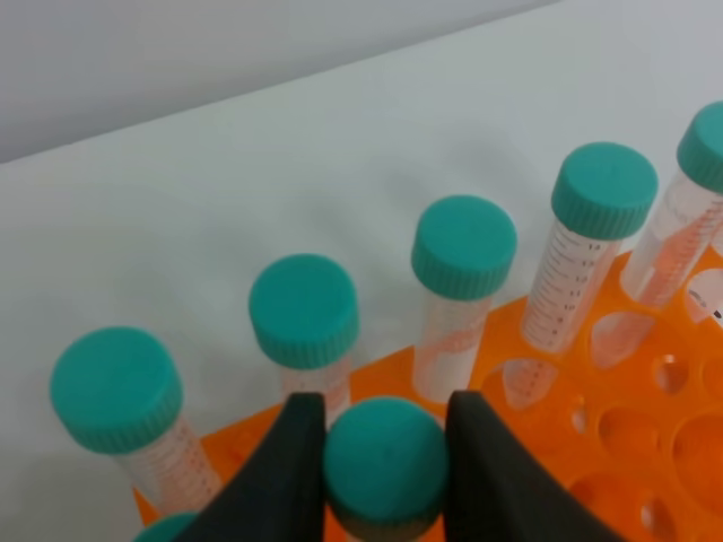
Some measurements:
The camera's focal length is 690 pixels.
Which would the camera see as farther away: point (359,54) or point (510,185)?
point (359,54)
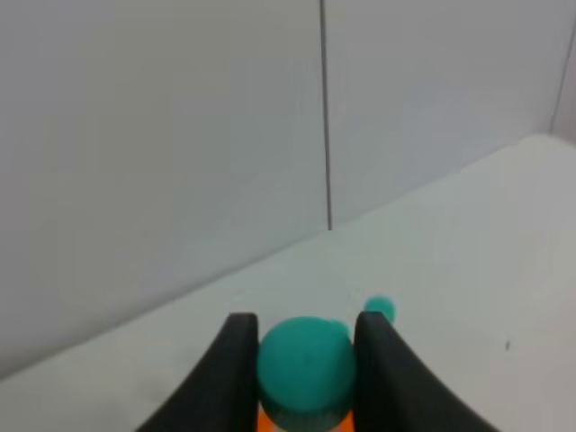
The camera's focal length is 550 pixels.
Which would the camera see as farther away: the test tube at (306,364) or point (131,310)?
point (131,310)
